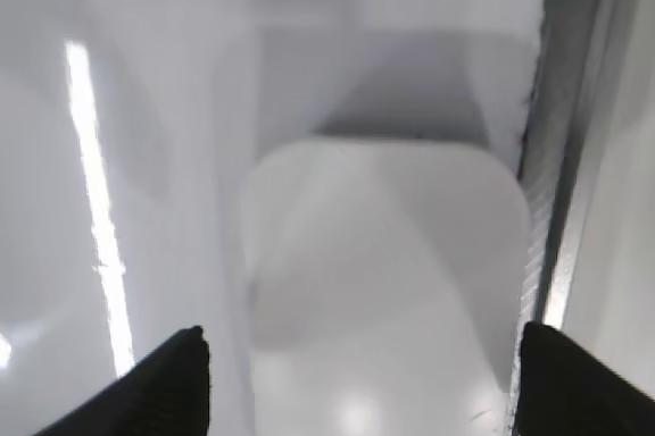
Determine whether the eraser at (375, 244) is within 1 cm of the end-effector fingertips.
[A] Yes [B] No
B
